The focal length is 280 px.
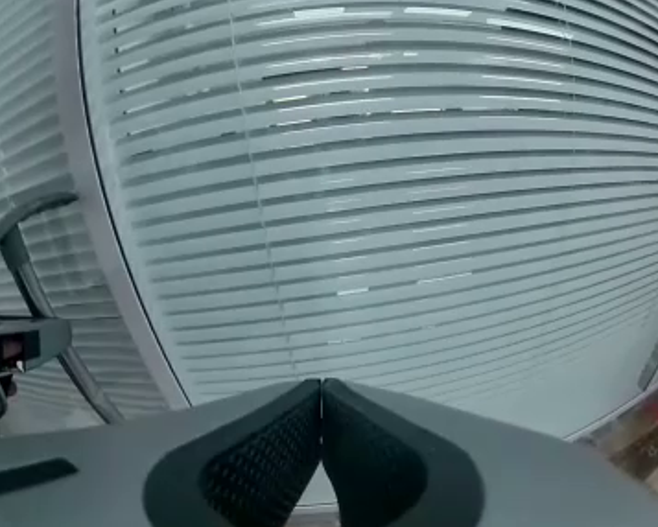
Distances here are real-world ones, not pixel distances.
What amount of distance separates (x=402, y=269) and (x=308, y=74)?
0.227 m

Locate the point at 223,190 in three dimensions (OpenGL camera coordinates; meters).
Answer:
(-0.105, 0.072, -0.261)

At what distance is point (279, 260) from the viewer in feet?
0.975

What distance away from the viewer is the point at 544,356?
0.415m

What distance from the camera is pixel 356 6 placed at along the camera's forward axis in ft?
0.643

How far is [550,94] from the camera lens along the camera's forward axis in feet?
0.771

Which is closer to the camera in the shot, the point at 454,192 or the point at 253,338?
the point at 454,192

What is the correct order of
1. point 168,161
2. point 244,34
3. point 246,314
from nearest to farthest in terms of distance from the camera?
point 244,34 < point 168,161 < point 246,314

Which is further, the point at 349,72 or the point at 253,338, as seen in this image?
the point at 253,338

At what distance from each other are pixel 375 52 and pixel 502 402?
0.591 meters

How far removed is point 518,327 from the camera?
0.374 m

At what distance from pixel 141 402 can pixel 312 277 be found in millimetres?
363

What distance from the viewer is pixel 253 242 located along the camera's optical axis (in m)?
0.286

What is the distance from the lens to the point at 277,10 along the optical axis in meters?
0.193

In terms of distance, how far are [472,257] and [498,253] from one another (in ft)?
0.124

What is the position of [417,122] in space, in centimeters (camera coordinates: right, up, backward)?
(8.7, 13.8, -24.7)

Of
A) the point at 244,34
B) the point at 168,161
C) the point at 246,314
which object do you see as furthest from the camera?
the point at 246,314

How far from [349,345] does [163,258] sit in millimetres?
249

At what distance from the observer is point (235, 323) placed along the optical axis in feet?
1.072

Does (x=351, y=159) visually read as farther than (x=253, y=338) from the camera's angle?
No

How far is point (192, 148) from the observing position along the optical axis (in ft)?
0.791

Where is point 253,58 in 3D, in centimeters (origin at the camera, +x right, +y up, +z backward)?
(-6.8, 18.5, -21.1)

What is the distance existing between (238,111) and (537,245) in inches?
15.30
